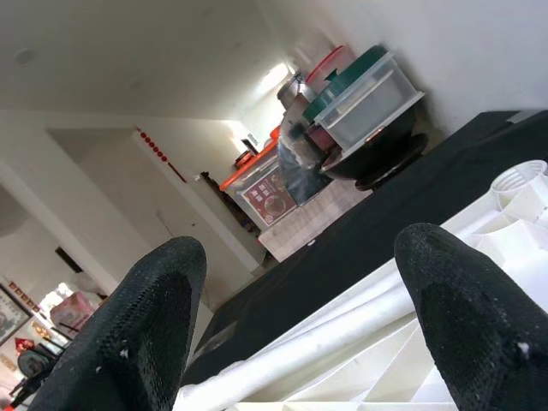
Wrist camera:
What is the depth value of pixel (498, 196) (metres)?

0.348 metres

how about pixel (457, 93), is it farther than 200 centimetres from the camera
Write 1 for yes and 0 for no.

0

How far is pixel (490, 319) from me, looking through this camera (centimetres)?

6.3 centimetres

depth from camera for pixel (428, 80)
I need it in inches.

34.5 inches

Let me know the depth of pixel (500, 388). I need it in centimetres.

6.2 centimetres

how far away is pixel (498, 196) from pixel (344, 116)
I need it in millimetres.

667 millimetres

